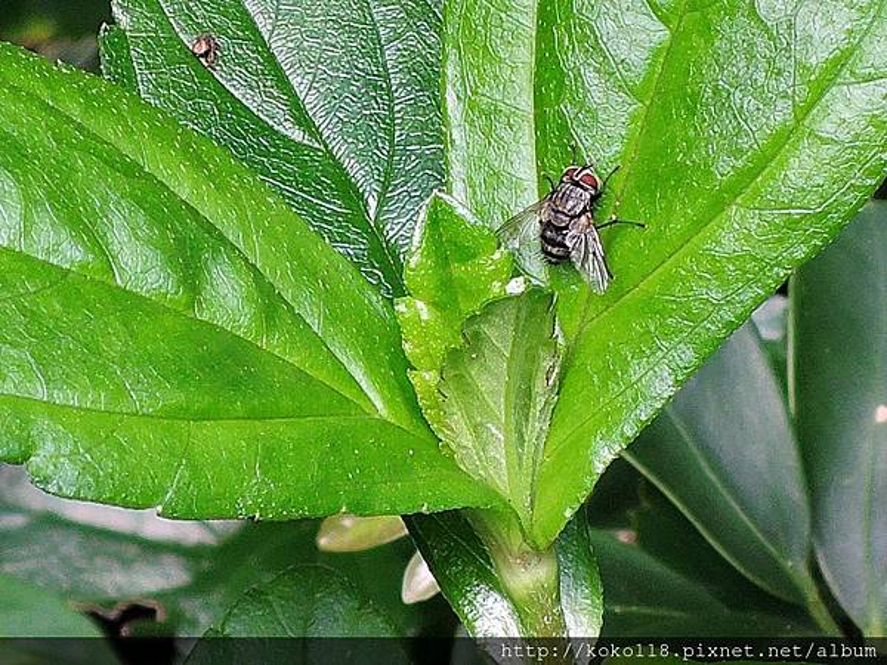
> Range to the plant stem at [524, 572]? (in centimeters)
12.2
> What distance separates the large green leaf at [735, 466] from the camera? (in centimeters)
17.3
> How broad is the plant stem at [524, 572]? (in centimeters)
0.4
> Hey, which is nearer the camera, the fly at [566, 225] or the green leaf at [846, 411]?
fly
